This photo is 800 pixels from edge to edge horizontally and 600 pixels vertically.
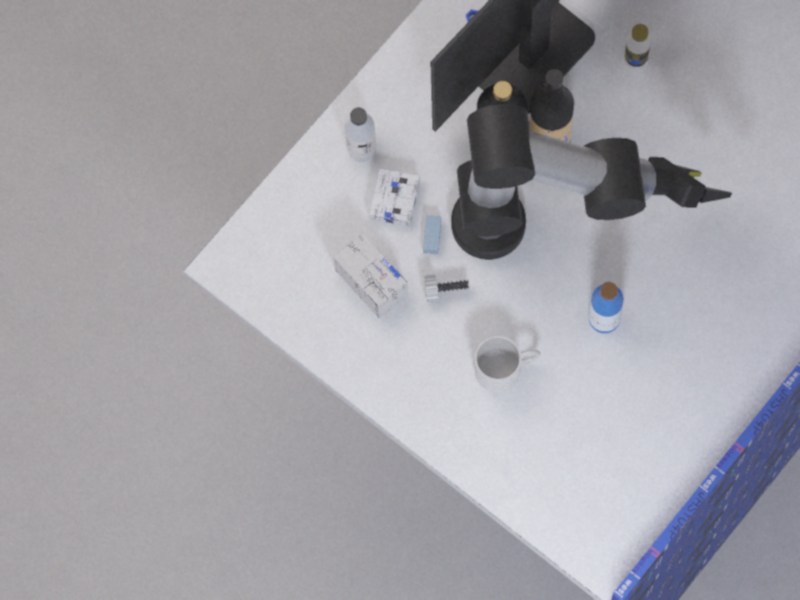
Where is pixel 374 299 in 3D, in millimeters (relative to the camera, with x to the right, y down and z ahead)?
(-44, -1, 4816)

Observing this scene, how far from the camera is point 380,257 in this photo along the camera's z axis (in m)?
4.84

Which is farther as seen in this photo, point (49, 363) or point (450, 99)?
point (49, 363)

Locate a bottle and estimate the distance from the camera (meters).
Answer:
(552,108), 4.764 meters

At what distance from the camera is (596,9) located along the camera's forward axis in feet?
16.59

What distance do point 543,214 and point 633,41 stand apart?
345mm

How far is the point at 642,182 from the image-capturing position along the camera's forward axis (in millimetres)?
4645

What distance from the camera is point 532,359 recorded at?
4826mm

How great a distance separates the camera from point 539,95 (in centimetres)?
477.1

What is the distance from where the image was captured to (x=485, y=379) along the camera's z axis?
4782 mm

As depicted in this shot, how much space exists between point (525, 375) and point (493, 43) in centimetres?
58.0

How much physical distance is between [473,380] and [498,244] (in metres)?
0.25

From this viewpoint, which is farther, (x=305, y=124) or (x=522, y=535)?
(x=305, y=124)

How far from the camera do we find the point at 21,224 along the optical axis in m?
5.88

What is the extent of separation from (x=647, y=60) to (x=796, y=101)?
0.911 feet

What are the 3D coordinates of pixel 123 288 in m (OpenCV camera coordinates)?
(-0.581, -0.024, 5.828)

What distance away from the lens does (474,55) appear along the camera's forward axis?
4.76 meters
